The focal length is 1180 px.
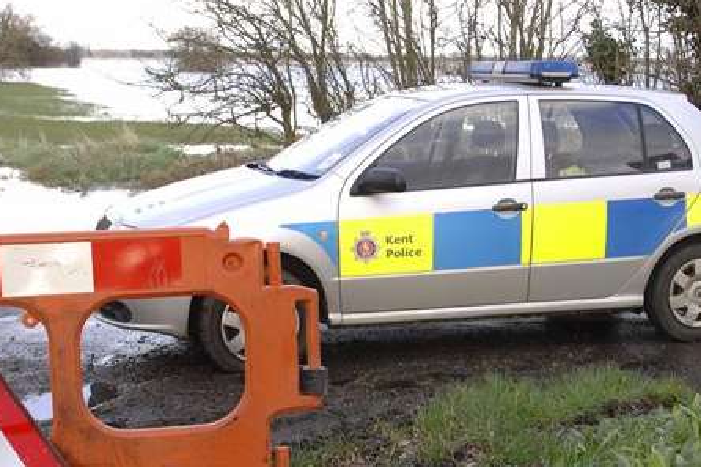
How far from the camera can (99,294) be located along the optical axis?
3.89 metres

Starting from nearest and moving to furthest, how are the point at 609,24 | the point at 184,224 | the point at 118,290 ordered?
1. the point at 118,290
2. the point at 184,224
3. the point at 609,24

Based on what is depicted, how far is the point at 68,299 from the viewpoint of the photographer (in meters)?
3.86

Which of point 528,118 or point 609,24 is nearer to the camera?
point 528,118

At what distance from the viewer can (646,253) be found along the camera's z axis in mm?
7242

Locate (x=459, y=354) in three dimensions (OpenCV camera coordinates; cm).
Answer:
(68, 75, 728)

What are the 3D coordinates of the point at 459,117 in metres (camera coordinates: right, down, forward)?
(0.65, -0.69, 7.07)

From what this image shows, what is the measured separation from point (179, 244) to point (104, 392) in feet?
9.55

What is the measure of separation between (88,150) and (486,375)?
11791mm

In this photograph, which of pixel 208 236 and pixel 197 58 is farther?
pixel 197 58

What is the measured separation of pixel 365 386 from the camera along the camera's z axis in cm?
656

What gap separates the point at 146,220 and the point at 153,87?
25.5 ft

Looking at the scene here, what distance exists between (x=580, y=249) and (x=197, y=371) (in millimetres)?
2382

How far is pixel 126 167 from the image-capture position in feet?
52.6

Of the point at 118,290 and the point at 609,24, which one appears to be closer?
the point at 118,290

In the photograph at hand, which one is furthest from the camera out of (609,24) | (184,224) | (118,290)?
(609,24)

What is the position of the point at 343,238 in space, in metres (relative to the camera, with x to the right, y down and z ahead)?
(-0.04, 0.03, 6.71)

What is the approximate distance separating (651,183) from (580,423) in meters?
2.31

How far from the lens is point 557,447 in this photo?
4814 millimetres

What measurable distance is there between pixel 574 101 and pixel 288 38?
293 inches

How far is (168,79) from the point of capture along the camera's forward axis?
1427cm

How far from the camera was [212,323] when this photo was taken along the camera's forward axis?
6678 millimetres

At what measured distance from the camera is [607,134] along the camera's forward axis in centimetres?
728
